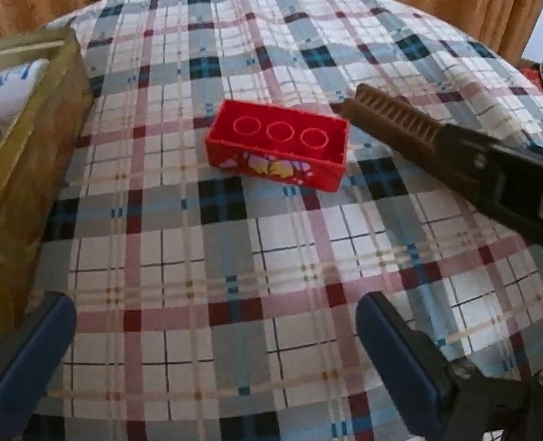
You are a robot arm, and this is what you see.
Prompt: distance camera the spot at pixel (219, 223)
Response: approximately 15.4 cm

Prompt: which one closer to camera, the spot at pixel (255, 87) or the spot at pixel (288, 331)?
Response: the spot at pixel (288, 331)

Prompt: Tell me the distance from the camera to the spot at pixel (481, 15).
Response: approximately 50.6 cm

